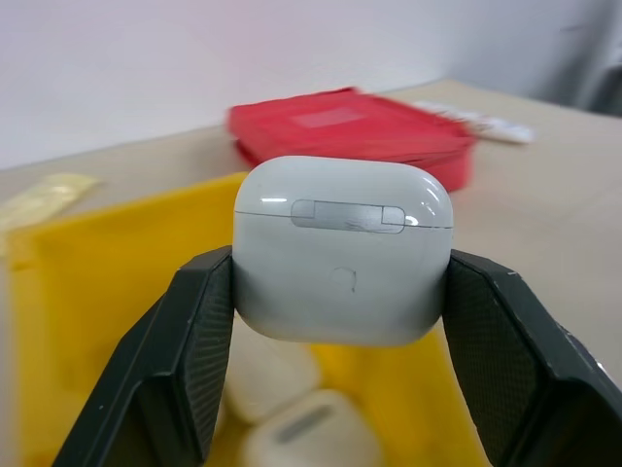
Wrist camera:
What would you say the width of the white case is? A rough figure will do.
0.05 m
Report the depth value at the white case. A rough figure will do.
0.08 m
